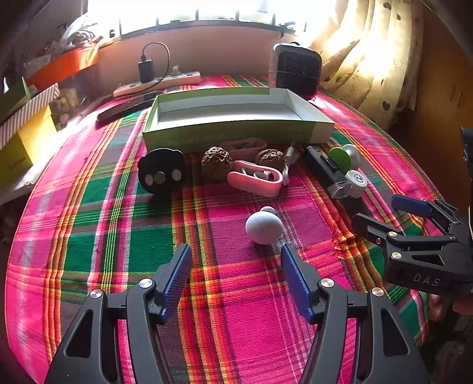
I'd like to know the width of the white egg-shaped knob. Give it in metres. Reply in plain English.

Approximately 0.024 m.

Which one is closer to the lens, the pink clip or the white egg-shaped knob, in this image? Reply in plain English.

The white egg-shaped knob, it seems.

